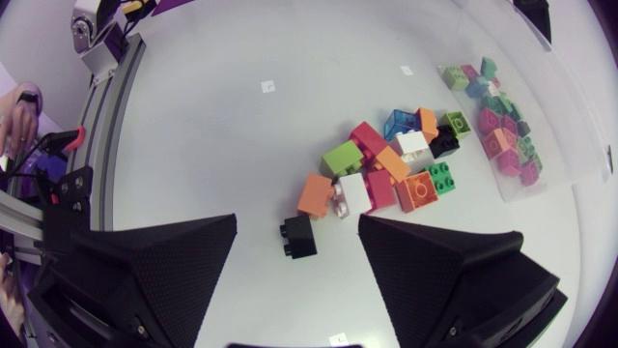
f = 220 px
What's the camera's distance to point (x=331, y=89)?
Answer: 25.2 centimetres
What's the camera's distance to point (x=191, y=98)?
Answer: 24.7 centimetres
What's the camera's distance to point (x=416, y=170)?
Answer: 21.3 centimetres
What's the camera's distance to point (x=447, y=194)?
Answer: 20.2 centimetres
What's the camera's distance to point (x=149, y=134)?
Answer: 22.7 centimetres
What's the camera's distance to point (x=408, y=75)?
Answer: 26.9 centimetres
